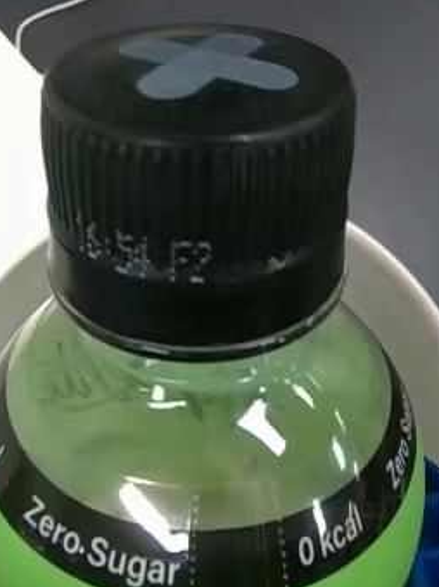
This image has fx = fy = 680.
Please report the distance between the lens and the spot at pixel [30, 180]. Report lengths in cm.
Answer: It's about 50.5 cm away.
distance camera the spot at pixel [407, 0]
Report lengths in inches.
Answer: Depth: 53.1 in.
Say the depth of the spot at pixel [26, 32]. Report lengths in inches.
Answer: Depth: 51.2 in.
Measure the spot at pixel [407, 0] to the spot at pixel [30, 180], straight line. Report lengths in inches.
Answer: My estimate is 44.0 in.
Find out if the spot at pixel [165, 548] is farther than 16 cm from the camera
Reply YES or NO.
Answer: NO.
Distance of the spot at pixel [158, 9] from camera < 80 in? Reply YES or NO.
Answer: YES.
